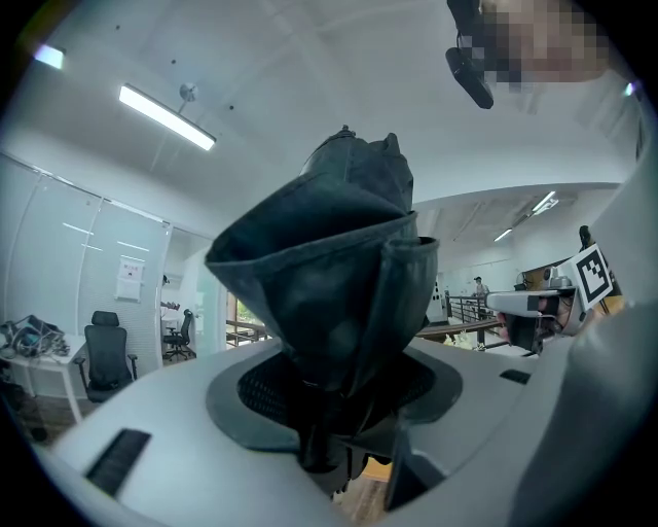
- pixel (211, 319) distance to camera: 2.08 m
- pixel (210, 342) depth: 2.00 m
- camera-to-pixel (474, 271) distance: 5.58 m
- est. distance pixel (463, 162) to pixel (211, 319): 4.15 m
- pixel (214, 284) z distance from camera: 2.21 m
